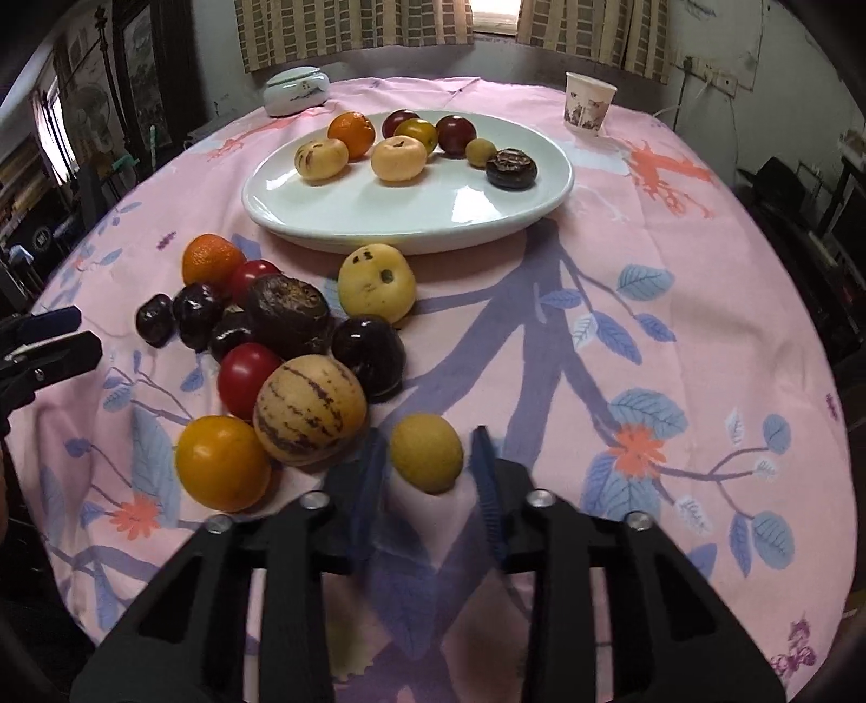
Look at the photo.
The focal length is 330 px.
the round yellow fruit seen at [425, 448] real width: 1.1 inches
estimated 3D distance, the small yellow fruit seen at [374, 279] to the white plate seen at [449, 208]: 4.2 inches
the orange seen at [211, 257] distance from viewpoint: 6.1 inches
